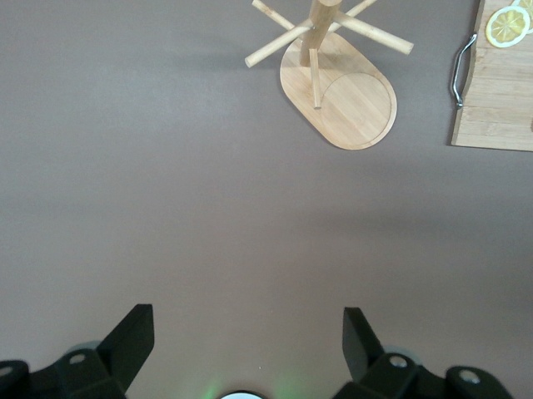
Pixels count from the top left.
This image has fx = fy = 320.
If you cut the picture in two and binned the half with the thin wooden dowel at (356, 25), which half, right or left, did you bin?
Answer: right
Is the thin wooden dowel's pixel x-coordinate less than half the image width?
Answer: no
